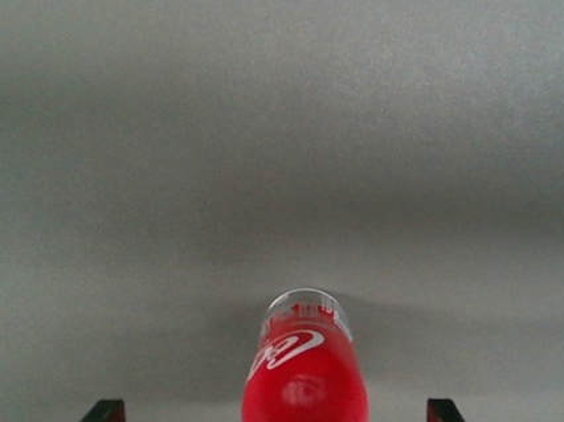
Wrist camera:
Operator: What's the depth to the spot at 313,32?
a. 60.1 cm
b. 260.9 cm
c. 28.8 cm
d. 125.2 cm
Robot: c
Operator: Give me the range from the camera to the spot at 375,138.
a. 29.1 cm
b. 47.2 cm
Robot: a
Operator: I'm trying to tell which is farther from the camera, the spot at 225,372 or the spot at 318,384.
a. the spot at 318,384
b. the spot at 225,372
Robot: b
